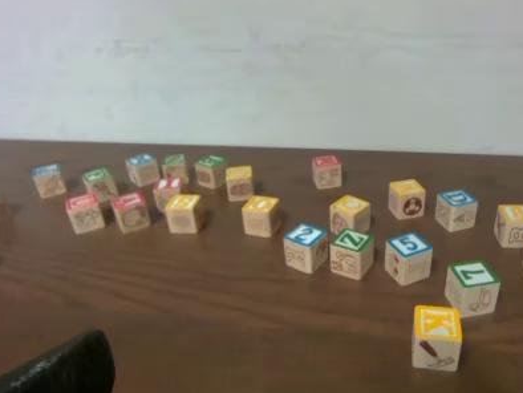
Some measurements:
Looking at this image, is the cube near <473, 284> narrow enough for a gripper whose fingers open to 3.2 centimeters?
No.
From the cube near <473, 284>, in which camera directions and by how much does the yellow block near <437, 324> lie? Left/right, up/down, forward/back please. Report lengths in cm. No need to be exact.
Left 4 centimeters, down 2 centimeters, back 3 centimeters.
